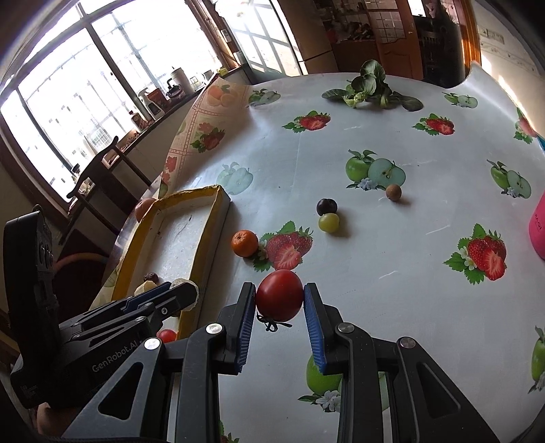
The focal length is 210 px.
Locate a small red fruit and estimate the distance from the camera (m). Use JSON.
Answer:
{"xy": [167, 335], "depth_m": 0.216}

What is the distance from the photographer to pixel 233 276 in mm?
269

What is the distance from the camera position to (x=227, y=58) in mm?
1273

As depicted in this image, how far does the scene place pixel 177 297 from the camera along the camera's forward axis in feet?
0.505

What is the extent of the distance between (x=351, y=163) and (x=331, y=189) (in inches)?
2.22

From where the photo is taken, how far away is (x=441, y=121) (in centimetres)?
26.5

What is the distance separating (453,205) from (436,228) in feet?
0.162

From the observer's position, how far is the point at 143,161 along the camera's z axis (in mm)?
1069

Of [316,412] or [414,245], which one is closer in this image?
[316,412]

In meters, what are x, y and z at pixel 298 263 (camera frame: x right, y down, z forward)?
(0.025, 0.035, 0.246)

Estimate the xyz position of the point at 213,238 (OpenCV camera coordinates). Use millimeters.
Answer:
(-94, 5, 300)

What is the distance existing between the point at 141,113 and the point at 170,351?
150.3 cm

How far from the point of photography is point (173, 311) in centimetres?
14.4

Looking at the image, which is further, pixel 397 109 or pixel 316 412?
pixel 397 109

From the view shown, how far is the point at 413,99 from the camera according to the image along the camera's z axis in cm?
31.1

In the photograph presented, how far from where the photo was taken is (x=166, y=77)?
3.390 ft

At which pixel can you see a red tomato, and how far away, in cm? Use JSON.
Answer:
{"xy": [279, 294], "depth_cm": 11.5}

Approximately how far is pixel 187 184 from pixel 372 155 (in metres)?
0.396
